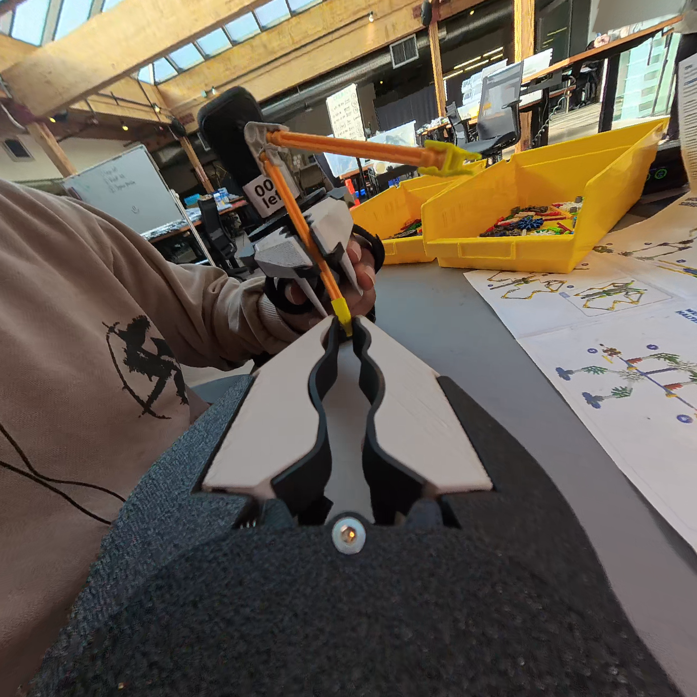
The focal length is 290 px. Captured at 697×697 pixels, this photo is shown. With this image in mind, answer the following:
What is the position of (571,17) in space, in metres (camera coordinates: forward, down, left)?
(4.975, -5.629, -3.789)

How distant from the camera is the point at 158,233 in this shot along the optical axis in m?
2.807

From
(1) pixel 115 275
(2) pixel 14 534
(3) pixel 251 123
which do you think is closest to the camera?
(3) pixel 251 123

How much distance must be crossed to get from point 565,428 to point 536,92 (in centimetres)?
429.2

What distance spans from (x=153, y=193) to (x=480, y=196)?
3.113m

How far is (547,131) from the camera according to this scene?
10.402 feet

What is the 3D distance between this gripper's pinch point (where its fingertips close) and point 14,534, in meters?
0.219

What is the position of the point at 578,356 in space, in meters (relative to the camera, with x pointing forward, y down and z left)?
(0.250, 0.007, -0.196)

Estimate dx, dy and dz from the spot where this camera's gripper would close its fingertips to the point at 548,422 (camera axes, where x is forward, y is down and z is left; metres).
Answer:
(0.058, 0.067, -0.144)

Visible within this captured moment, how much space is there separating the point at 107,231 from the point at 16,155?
7.282 metres

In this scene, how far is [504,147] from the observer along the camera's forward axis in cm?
297.8

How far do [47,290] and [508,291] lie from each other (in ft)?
1.518

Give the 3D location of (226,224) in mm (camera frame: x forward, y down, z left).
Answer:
(4552, -1936, 1896)

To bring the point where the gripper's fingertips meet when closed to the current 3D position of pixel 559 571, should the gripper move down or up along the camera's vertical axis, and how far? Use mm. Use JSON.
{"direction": "down", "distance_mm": 53}

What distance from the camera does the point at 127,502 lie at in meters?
0.061

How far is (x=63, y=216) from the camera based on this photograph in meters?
0.286

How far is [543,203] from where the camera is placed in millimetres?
556

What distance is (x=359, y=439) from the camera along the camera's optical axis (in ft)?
0.826

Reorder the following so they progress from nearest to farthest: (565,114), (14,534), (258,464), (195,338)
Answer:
1. (258,464)
2. (14,534)
3. (195,338)
4. (565,114)

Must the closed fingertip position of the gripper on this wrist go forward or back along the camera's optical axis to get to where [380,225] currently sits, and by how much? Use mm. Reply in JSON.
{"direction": "forward", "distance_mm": 542}

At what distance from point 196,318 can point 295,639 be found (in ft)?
1.289

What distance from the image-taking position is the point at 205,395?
498 millimetres

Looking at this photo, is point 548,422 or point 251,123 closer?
point 251,123

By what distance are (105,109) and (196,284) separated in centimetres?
719.1

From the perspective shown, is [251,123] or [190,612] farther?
[251,123]

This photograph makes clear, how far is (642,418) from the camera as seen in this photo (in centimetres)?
19.2
